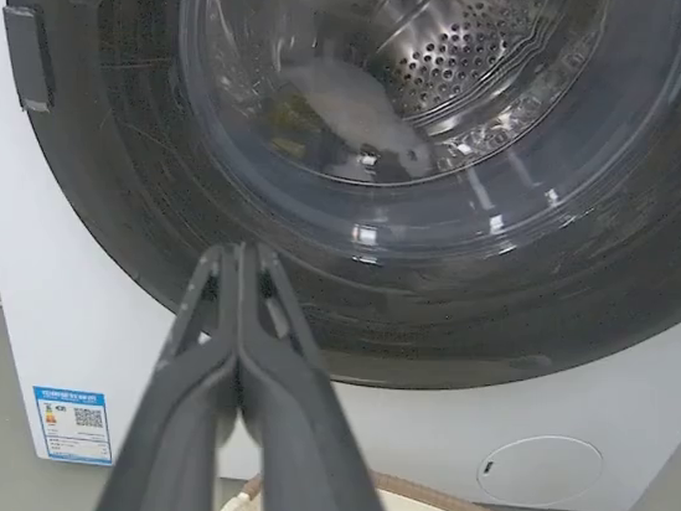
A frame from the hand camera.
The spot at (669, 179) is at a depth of 39.5 cm.
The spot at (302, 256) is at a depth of 43.5 cm.
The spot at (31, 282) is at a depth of 46.8 cm.
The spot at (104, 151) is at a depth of 37.4 cm.
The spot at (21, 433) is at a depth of 65.6 cm.
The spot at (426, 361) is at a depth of 45.5 cm.
